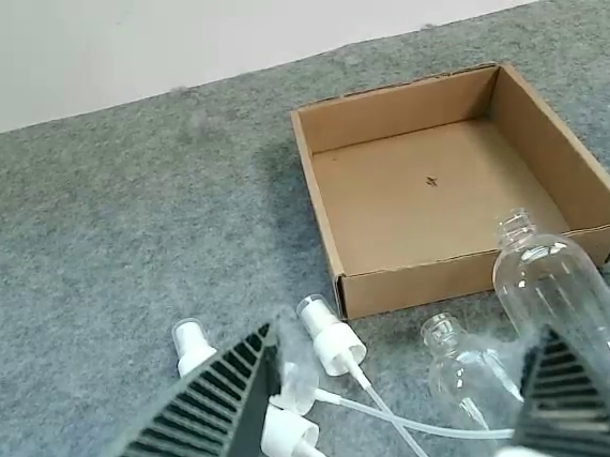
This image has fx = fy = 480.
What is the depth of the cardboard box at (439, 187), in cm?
25.8
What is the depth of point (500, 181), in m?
0.312
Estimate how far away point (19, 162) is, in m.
0.405
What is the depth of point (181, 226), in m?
0.330
